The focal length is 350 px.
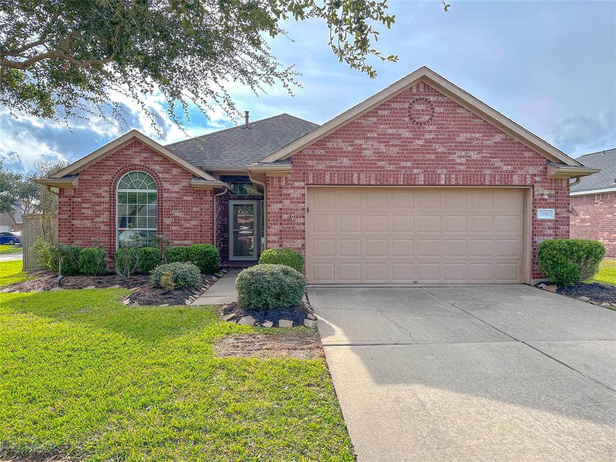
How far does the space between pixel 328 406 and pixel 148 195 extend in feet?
31.5

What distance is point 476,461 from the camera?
239cm

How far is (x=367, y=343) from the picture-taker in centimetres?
464

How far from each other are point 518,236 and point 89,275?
11782 millimetres

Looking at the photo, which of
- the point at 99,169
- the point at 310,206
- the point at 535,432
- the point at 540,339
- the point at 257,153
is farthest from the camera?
the point at 257,153

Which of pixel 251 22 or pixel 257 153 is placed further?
pixel 257 153

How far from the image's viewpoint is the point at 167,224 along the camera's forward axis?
10.7 m

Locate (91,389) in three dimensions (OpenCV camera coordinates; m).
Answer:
(-2.05, 1.50, 3.28)

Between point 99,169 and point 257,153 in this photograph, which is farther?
point 257,153

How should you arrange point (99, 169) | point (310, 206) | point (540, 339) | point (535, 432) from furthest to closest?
1. point (99, 169)
2. point (310, 206)
3. point (540, 339)
4. point (535, 432)

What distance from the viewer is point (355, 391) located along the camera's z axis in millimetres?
3320

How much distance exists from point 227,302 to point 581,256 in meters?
8.00

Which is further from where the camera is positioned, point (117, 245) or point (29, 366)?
point (117, 245)

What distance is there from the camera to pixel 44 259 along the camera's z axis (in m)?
10.3

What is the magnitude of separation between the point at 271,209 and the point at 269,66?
11.5 feet

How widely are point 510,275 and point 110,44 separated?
9.86 m

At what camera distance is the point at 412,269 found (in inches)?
353

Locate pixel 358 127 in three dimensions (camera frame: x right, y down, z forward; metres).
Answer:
(1.25, -2.58, 8.62)

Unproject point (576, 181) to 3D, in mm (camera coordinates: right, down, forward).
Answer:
(7110, -1314, 9188)

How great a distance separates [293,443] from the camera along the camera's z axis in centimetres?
254

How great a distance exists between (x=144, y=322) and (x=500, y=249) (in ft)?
27.6

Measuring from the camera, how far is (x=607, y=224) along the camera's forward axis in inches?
615

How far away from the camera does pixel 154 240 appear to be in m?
10.4
